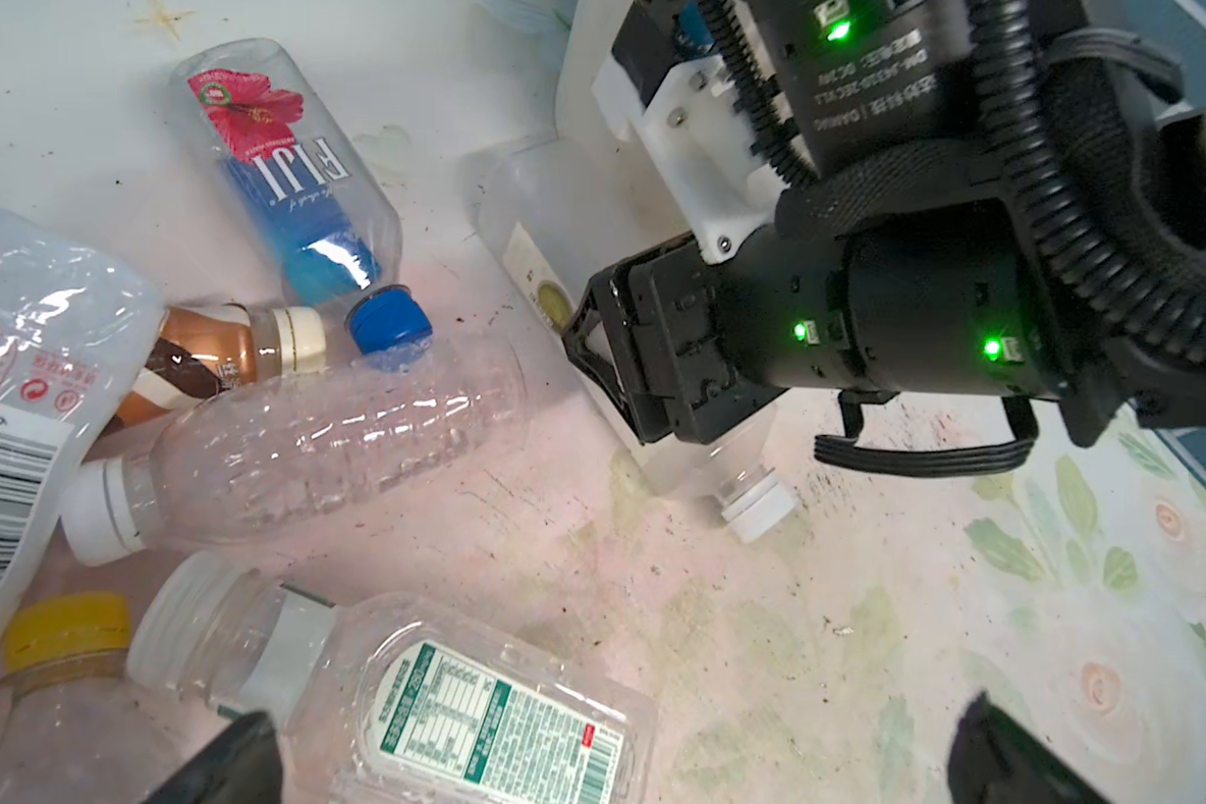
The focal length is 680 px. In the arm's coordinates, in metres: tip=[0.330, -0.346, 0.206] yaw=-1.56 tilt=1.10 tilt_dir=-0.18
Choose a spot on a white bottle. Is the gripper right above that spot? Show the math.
White bottle: pixel (438, 724)
Going straight down, the gripper lands at: (444, 798)
Gap right in the image ≈ -0.004 m
Gap up in the image ≈ 0.018 m
Image right, in the arm's axes = (cos(yaw), sin(yaw)) = (cos(-1.56), sin(-1.56)) = (0.011, -1.000)
Image up, in the arm's axes = (-sin(yaw), cos(yaw)) = (1.000, 0.011)
Move = gap right × image right + gap up × image up = -0.004 × (0.011, -1.000) + 0.018 × (1.000, 0.011) = (0.018, 0.004) m
New position = tip + move = (0.330, -0.346) + (0.018, 0.004) = (0.348, -0.342) m
Distance to move = √(0.018² + 0.004²) = 0.018 m
Lined up (within 0.02 m)? 0.018 < 0.02, so yes
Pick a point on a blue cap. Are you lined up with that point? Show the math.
Blue cap: pixel (384, 324)
Going straight down, the gripper lands at: (444, 798)
Gap right in the image ≈ -0.042 m
Gap up in the image ≈ 0.159 m
Image right, in the arm's axes = (cos(yaw), sin(yaw)) = (cos(-1.56), sin(-1.56)) = (0.011, -1.000)
Image up, in the arm's axes = (-sin(yaw), cos(yaw)) = (1.000, 0.011)
Move = gap right × image right + gap up × image up = -0.042 × (0.011, -1.000) + 0.159 × (1.000, 0.011) = (0.159, 0.044) m
New position = tip + move = (0.330, -0.346) + (0.159, 0.044) = (0.489, -0.302) m
Distance to move = √(0.159² + 0.044²) = 0.165 m
Lined up (within 0.02 m)? 0.165 ≥ 0.02, so no
